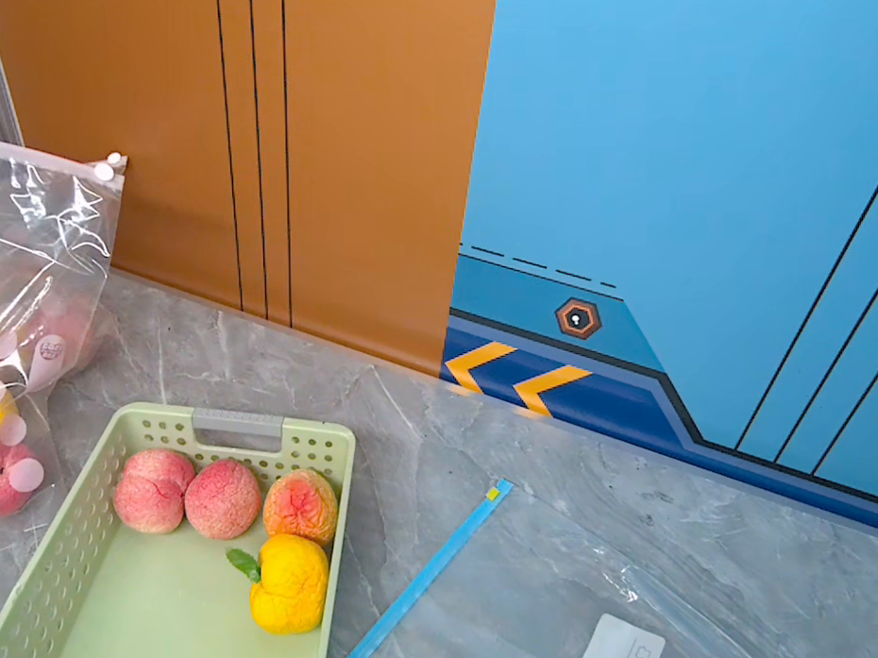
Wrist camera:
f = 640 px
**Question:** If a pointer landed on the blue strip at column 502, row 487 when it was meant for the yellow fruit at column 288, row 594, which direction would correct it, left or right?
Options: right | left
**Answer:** left

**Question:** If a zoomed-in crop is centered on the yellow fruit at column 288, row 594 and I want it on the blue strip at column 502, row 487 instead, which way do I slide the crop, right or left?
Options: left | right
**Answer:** right

